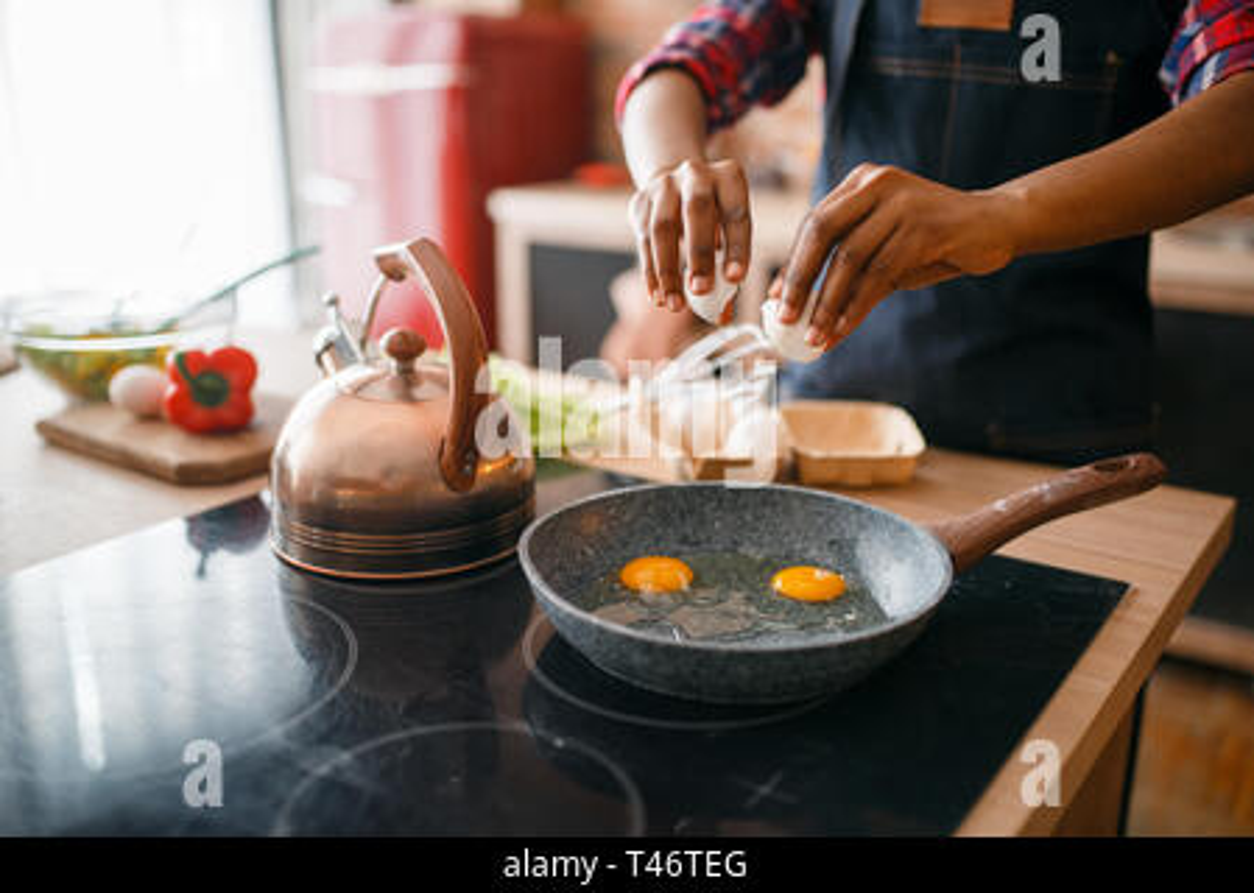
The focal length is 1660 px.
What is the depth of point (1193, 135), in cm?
112.5
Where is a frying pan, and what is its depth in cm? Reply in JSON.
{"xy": [783, 537], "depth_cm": 109.7}
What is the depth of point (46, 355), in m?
1.371
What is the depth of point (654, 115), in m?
1.384
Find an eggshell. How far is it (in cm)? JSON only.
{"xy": [713, 297], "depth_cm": 110.3}
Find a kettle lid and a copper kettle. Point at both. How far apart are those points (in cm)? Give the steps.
Kettle lid: pixel (395, 372), depth ≈ 112.6 cm
Copper kettle: pixel (403, 445), depth ≈ 107.9 cm
Difference across the image ≈ 5.1 cm
Depth difference = 112.6 - 107.9 = 4.7 cm
Straight-line distance = √(difference across the image² + depth difference²) = √(5.1² + 4.7²) = 6.9 cm
